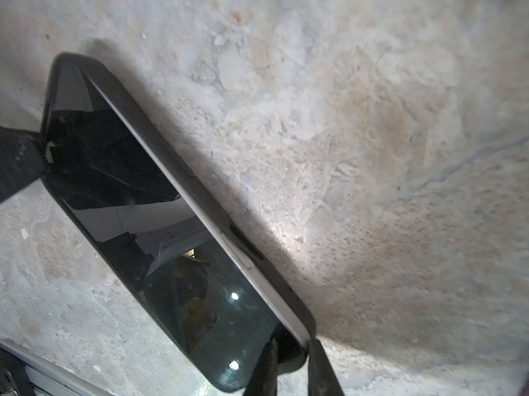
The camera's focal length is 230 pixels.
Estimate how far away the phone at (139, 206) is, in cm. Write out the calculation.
Actual span ≈ 14.9 cm
Edges: (43, 111), (300, 366)
Span in the image = √((300 - 43)² + (366 - 111)²) = 362 px
Depth = focal length · actual span / span in the image = 230 · 14.9 / 362 = 9.5 cm
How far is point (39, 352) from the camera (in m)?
0.217
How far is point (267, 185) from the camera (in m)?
0.090
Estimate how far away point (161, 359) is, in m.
0.153
